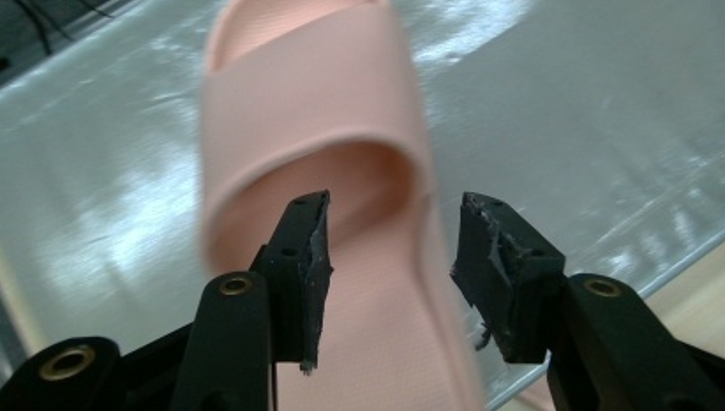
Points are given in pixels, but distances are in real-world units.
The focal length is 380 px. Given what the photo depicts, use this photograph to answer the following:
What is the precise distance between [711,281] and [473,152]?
245 mm

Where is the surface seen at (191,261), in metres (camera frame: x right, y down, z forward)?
(-0.164, 0.054, 0.366)

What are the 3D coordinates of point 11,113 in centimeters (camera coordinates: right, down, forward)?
(-37.0, -9.7, 40.0)

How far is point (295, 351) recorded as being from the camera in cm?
7.8

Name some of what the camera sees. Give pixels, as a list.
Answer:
- slipper (314, 99)

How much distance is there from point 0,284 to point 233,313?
454mm

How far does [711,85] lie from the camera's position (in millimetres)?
374

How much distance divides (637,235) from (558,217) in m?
0.074

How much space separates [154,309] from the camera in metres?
0.360

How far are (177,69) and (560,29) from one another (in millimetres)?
397

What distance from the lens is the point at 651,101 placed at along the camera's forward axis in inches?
14.70

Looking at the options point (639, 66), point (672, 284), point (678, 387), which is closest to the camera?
point (678, 387)

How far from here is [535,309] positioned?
0.258 feet

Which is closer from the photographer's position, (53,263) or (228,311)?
(228,311)

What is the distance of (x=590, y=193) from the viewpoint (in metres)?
0.363

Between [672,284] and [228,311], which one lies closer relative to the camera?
[228,311]

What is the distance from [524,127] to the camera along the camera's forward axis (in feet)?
1.226

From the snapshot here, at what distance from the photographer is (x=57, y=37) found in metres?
0.407
